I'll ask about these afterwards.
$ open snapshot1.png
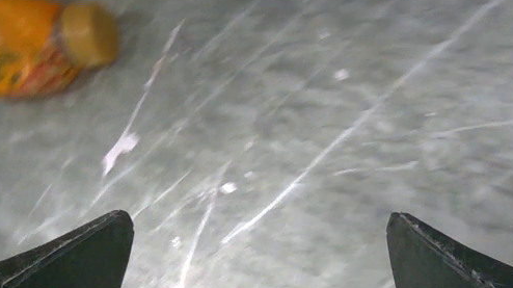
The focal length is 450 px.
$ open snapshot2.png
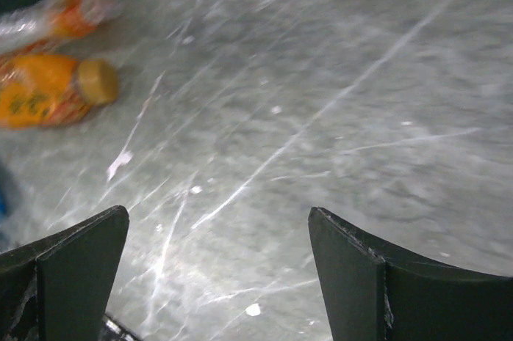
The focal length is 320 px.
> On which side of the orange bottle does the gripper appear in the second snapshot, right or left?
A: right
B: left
A
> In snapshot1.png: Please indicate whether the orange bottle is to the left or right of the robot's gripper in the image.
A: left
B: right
A
